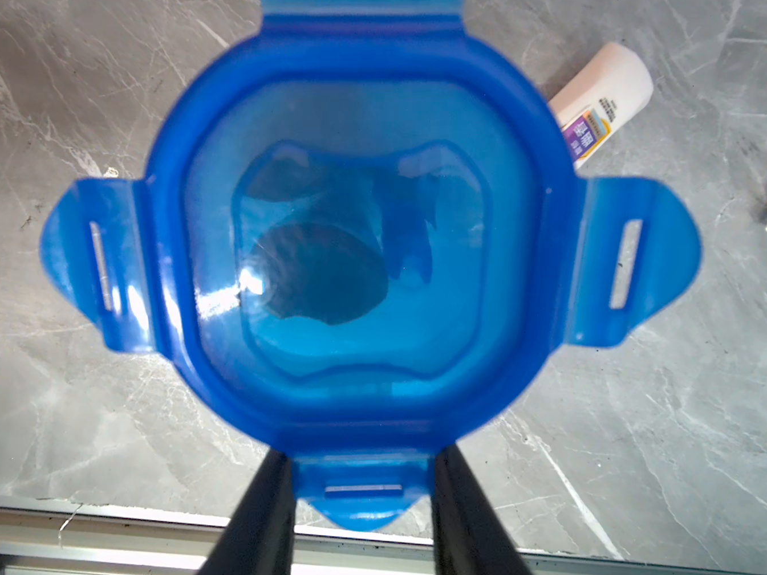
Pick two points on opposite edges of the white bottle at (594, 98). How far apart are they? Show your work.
Actual size ≈ 3.4 cm
Opposite edges: (575, 77), (620, 126)
Size in pixels = √((620 − 575)² + (126 − 77)²) = 67 px
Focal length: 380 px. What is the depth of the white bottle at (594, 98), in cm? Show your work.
Distance from the camera = focal length × actual size / size in pixels = 380 × 3.4 / 67 = 19.3 cm
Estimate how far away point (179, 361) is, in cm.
7.8
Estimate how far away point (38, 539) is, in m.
0.246
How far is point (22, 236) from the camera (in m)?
0.215
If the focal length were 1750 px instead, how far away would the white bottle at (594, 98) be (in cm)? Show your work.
Distance from the camera = focal length × actual size / size in pixels = 1750 × 3.4 / 67 = 88.8 cm
